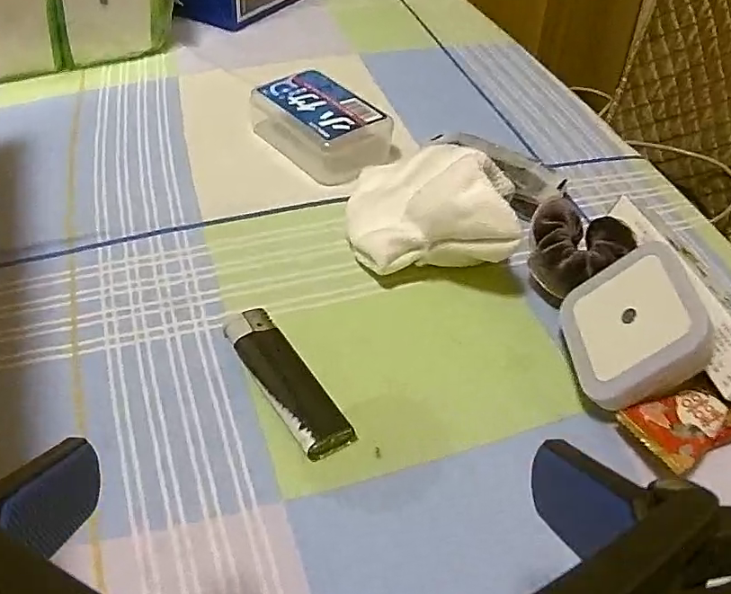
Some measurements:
Q1. How far away from the viewer does point (313, 178) sit? Roughly is fine.
A1. 16 inches

Q2. Quick one: depth of point (230, 376)? Roughly is fine.
A2. 12 inches

Q3. Which one is closer up, point (140, 585) or point (516, 183)?
A3. point (140, 585)

Q4. how far away is point (681, 276) from the camera in this shot
Roughly is fine.
A4. 11 inches

Q5. Given point (271, 447) and point (216, 110), return the one farther from the camera.
A5. point (216, 110)

Q6. Estimate, in the real 3D scene, the distance from point (681, 276) to point (230, 376). Roughly is fine.
A6. 8 inches

